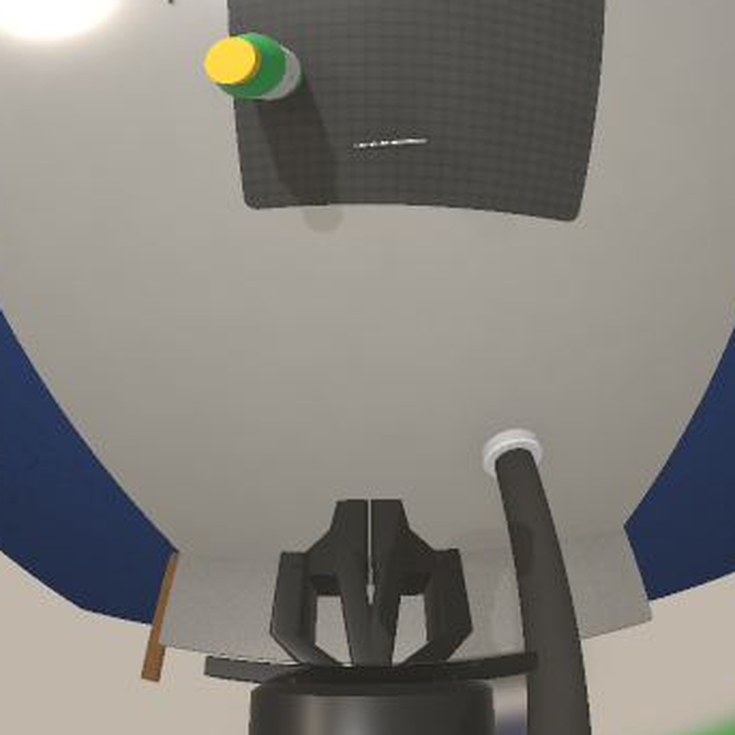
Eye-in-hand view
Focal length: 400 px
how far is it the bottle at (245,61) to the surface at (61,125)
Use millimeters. 263 mm.
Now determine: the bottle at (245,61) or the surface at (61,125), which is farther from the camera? The surface at (61,125).
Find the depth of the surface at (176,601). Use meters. 0.686 m.
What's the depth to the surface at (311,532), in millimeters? 683 mm.
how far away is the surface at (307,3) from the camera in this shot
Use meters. 0.227 m.
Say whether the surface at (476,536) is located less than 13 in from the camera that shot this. No.
